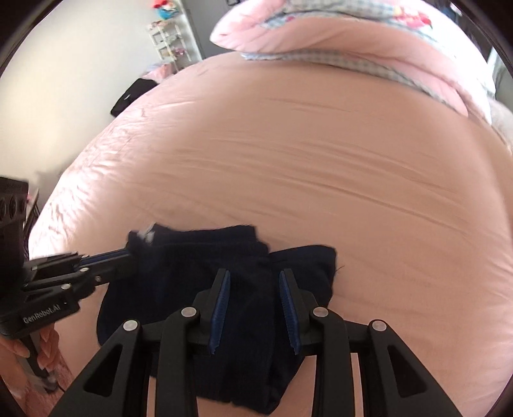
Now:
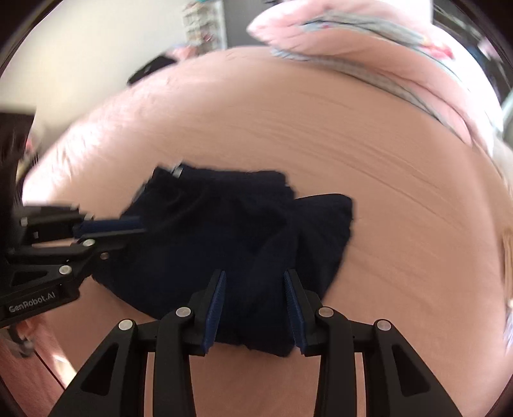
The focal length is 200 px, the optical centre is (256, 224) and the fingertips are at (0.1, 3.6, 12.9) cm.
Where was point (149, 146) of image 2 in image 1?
[127, 200]
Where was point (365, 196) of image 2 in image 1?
[351, 227]
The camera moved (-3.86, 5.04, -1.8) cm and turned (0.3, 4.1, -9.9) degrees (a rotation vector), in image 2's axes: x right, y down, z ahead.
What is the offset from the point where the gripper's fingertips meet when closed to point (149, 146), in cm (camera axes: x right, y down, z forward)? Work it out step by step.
Match in image 1: (127, 200)
Lens distortion: too large to triangulate
Estimated depth ≈ 25.7 cm
Right of the camera ≈ -16.4 cm
Down from the camera ≈ -12.0 cm
From the fingertips = (right, down, depth) − fingertips = (-16.4, -12.0, 25.7) − (0.1, 3.6, 12.9) = (-16.5, -15.6, 12.8) cm
Between the fingers? no
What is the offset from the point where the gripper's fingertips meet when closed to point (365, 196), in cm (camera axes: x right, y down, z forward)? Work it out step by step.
Match in image 1: (351, 227)
Lens distortion: too large to triangulate
Estimated depth ≈ 17.4 cm
Right of the camera ≈ 10.7 cm
Down from the camera ≈ -2.7 cm
From the fingertips = (right, down, depth) − fingertips = (10.7, -2.7, 17.4) − (0.1, 3.6, 12.9) = (10.6, -6.3, 4.5) cm
Between the fingers? no
